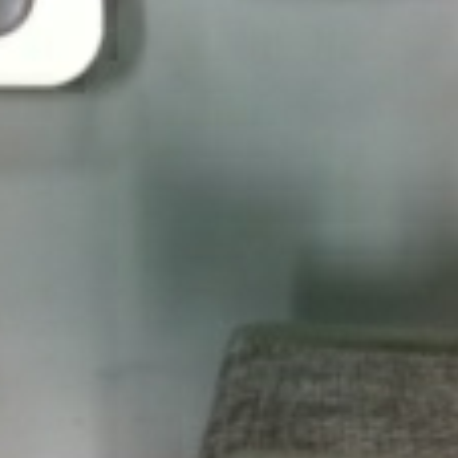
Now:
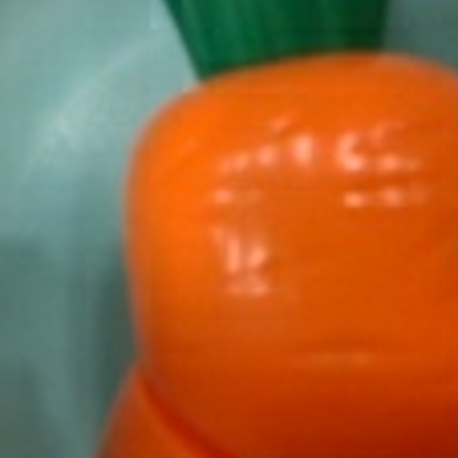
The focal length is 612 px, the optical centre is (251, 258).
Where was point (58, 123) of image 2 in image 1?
out of view
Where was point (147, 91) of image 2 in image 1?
out of view
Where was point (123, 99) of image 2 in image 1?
out of view
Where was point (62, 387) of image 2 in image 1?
out of view
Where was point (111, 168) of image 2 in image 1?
out of view
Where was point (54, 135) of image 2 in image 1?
out of view
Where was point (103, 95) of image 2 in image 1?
out of view
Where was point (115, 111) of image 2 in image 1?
out of view
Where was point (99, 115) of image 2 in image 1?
out of view
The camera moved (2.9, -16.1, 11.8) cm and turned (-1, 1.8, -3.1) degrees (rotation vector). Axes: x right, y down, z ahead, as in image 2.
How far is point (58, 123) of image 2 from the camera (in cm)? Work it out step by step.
Match in image 1: out of view, so can't triangulate
Estimated depth: about 7.9 cm
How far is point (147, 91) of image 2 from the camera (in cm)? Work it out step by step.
Match in image 1: out of view, so can't triangulate
Estimated depth: about 7.8 cm
